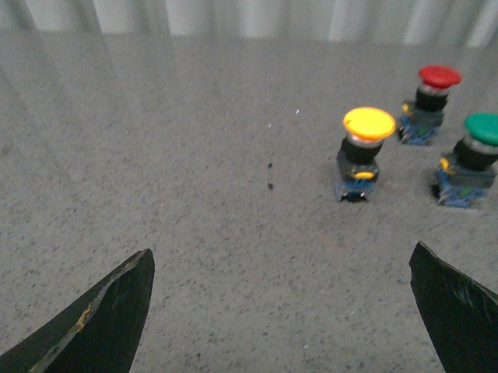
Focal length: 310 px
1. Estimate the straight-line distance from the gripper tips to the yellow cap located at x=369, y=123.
Distance is 172 mm.
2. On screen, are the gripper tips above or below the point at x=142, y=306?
The gripper tips appear above the point at x=142, y=306 in the camera image.
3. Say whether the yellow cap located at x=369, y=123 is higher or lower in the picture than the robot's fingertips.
In the picture, the yellow cap located at x=369, y=123 appears higher than the robot's fingertips.
